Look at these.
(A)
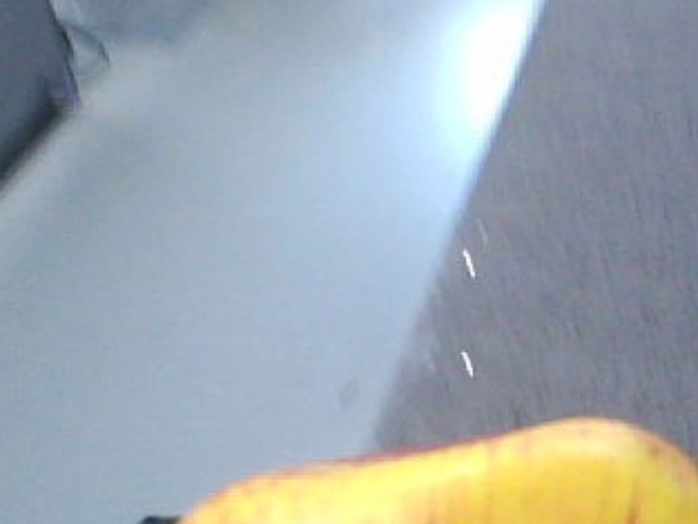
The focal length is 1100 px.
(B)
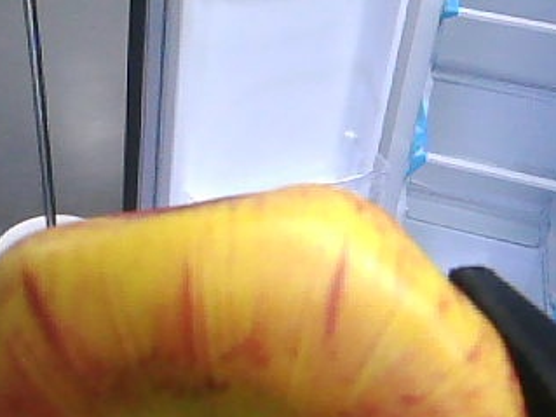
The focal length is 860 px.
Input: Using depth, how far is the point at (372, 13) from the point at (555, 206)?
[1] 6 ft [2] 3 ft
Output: 2
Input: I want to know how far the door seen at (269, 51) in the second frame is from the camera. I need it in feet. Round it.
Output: 3 ft
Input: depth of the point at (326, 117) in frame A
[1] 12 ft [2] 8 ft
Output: 2
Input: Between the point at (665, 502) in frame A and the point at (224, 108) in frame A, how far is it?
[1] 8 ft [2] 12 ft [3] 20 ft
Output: 1
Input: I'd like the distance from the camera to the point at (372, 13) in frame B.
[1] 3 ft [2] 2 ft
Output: 1
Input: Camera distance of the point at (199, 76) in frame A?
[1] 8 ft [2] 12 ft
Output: 1
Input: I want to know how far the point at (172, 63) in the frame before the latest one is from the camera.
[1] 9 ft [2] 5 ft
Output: 1
